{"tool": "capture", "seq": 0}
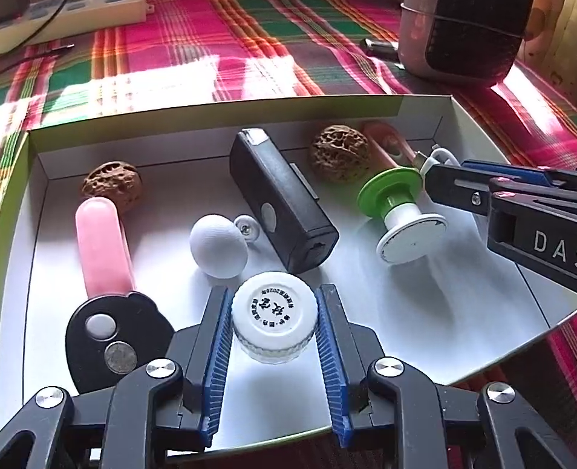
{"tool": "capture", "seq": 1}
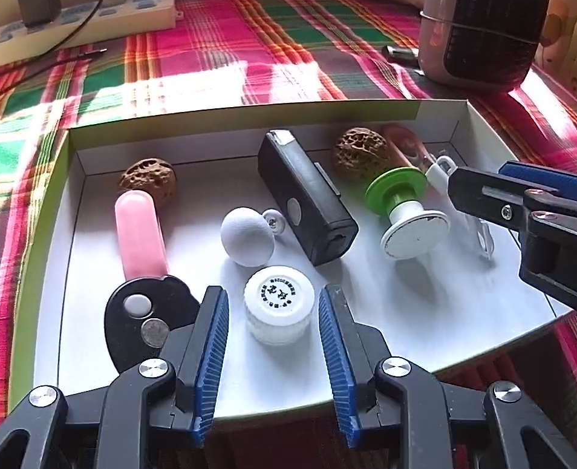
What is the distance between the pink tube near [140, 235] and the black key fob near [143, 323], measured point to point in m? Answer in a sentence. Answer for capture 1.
I'd say 0.040 m.
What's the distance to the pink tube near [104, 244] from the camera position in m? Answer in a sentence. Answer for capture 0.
It's about 0.126 m away.
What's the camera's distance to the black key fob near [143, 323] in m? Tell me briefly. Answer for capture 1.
0.117 m or so.
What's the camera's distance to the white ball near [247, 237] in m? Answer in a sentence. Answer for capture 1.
It's about 0.151 m away.
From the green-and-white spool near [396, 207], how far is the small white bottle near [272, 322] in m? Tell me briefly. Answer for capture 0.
Approximately 0.078 m.
